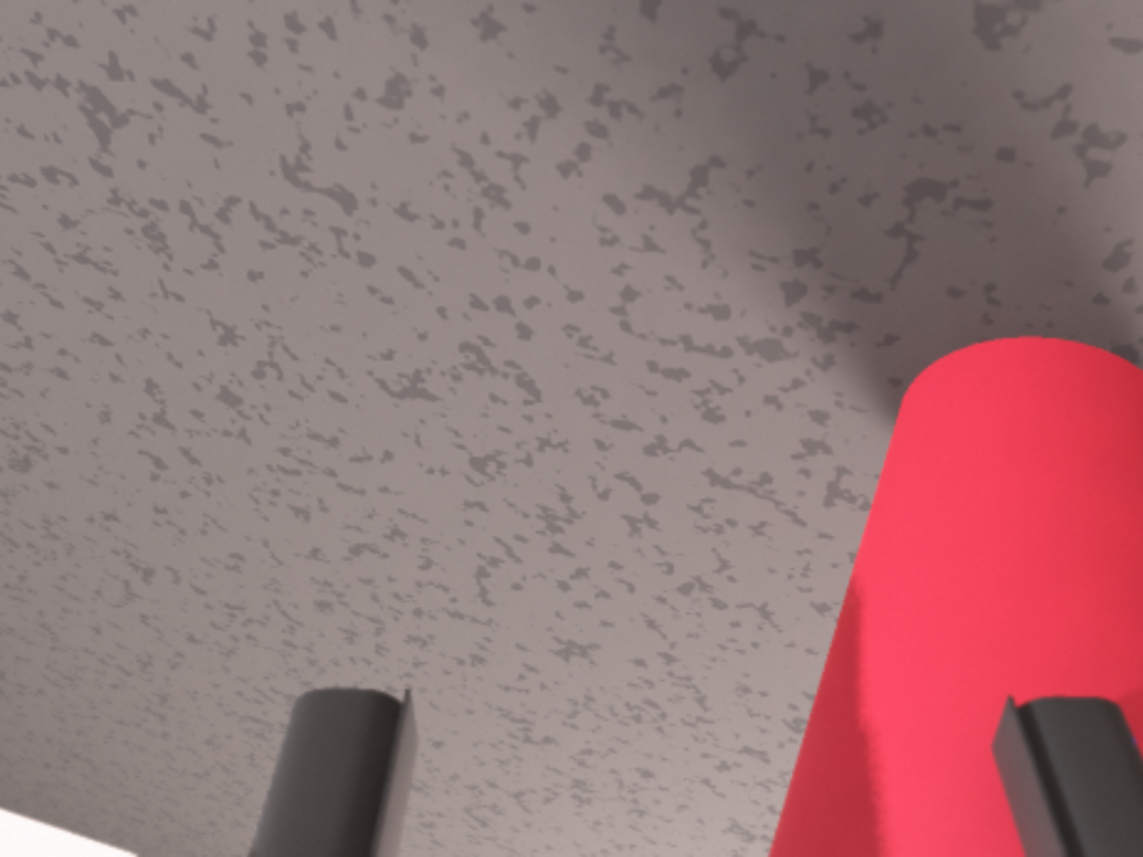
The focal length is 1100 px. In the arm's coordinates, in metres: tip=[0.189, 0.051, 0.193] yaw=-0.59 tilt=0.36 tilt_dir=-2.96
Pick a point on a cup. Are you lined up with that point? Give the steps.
Cup: at (1023, 601)
Where the gripper would land: (831, 204)
Gap right in the picture ≈ 0.040 m
Gap up in the picture ≈ -0.017 m
Picture right, in the arm's axes = (cos(yaw), sin(yaw)) = (cos(-0.59), sin(-0.59)) = (0.831, -0.556)
Picture up, in the arm's axes = (-sin(yaw), cos(yaw)) = (0.556, 0.831)
Move = gap right × picture right + gap up × picture up = 0.040 × (0.831, -0.556) + (-0.017) × (0.556, 0.831) = (0.024, -0.036) m
Goal = tip + move = (0.189, 0.051) + (0.024, -0.036) = (0.213, 0.015) m
Length of the move = √(0.024² + (-0.036)²) = 0.043 m
Lined up (within 0.02 m)? 0.043 ≥ 0.02, so no
